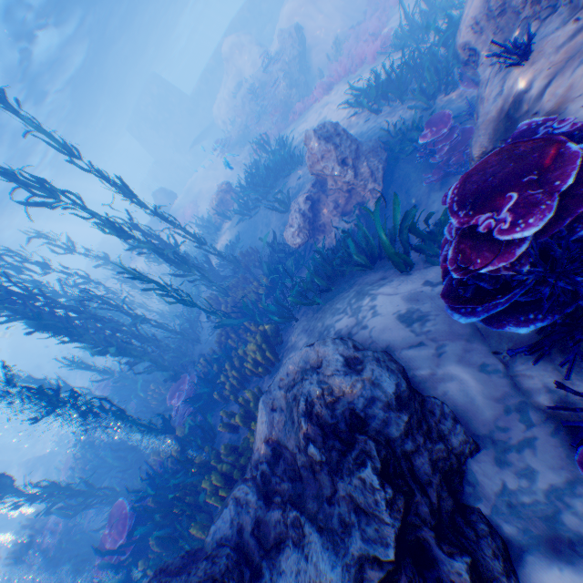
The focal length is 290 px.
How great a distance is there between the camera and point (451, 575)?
2.24 metres

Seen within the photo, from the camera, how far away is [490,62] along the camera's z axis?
19.0ft

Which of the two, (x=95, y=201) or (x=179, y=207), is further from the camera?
(x=95, y=201)

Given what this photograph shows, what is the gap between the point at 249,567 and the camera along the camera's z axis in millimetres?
2971

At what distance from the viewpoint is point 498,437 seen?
2770 millimetres

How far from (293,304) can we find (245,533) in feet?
16.6

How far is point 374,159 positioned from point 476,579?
8091 mm

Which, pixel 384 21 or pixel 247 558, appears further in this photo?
pixel 384 21

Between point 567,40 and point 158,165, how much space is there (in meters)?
43.9

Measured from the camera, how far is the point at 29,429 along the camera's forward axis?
24703 millimetres

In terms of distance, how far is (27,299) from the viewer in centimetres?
802

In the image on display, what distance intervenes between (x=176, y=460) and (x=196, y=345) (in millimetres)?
4966

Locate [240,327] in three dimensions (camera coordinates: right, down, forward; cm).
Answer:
(-156, 111, 901)

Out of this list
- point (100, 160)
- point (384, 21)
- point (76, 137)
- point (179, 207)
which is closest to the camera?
point (384, 21)

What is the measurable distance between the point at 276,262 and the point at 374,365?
6.87 metres

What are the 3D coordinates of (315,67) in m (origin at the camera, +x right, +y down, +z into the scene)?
(1.55, -14.34, 18.69)

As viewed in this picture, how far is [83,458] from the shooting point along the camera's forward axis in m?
11.6

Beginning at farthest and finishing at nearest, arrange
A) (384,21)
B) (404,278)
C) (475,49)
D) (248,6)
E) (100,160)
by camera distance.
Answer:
(100,160) > (248,6) > (384,21) > (475,49) > (404,278)

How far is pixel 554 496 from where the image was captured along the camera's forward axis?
2381 millimetres

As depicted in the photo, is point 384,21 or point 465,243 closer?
point 465,243

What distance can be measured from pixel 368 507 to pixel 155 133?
150 feet

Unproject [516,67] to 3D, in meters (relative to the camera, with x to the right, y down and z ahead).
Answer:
(2.99, -2.97, 3.87)

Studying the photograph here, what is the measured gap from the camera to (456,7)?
10203 millimetres
